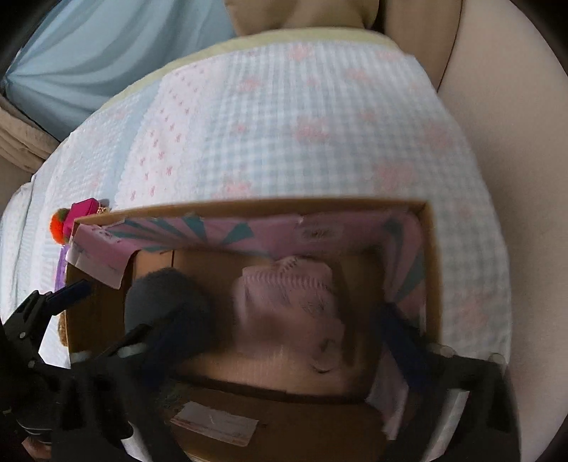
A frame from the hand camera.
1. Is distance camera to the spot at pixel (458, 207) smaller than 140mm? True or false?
False
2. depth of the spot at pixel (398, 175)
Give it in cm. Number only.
20.0
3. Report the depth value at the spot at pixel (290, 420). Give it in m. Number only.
0.125
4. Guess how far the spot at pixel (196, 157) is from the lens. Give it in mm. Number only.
252
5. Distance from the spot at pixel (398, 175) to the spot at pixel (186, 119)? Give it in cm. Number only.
30.5
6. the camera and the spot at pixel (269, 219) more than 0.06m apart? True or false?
True
